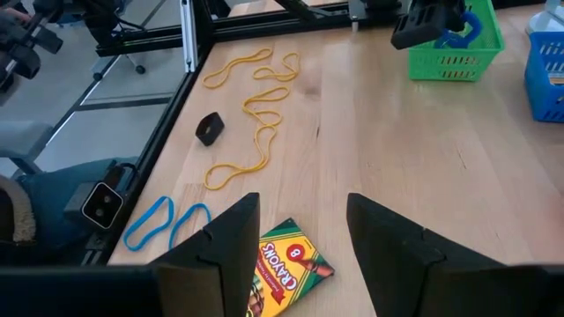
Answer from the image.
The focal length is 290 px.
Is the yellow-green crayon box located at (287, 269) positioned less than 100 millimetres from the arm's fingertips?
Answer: No.
